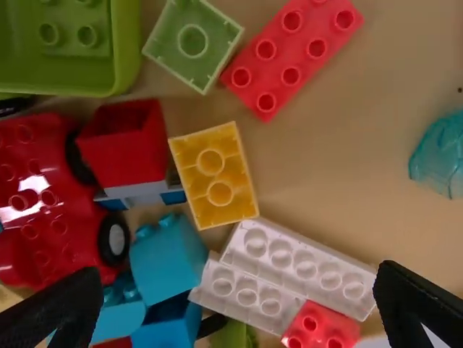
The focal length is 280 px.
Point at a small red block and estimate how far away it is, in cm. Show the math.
Position in the image: (320, 326)
Edge pixels: (291, 324), (359, 324)
Apparent size = 359 - 291 = 68 px
Actual size: about 4.0 cm
Distance from the camera = focal length * actual size / apparent size = 280 * 4.0 / 68 = 16.5 cm
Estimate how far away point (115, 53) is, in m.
0.097
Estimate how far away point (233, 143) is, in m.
0.134
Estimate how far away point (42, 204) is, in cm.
14.2
